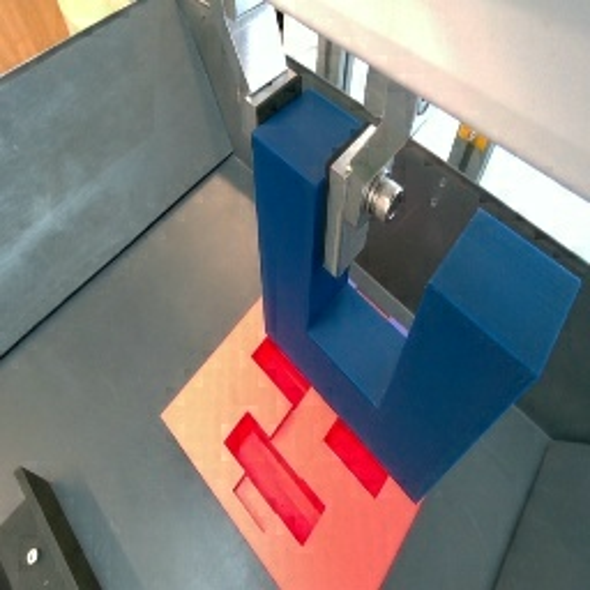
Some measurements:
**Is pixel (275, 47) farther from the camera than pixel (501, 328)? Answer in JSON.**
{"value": true}

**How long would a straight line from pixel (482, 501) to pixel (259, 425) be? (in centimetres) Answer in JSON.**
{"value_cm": 24.6}

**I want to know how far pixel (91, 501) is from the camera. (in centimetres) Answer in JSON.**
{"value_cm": 37.9}

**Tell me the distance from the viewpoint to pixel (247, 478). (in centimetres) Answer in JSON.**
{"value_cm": 34.8}

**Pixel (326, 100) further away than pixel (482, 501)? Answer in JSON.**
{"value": false}

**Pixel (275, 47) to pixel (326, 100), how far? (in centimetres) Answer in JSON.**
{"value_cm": 2.2}

